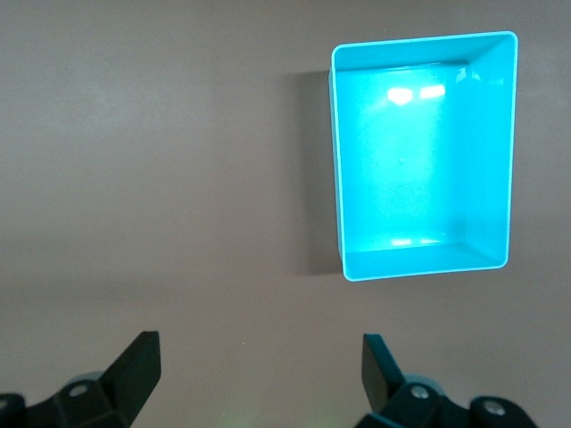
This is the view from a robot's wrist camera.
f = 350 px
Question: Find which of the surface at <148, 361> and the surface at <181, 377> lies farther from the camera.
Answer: The surface at <181, 377>.

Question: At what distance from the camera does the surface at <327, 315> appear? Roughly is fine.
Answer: 62 cm.

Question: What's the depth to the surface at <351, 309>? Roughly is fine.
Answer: 62 cm.

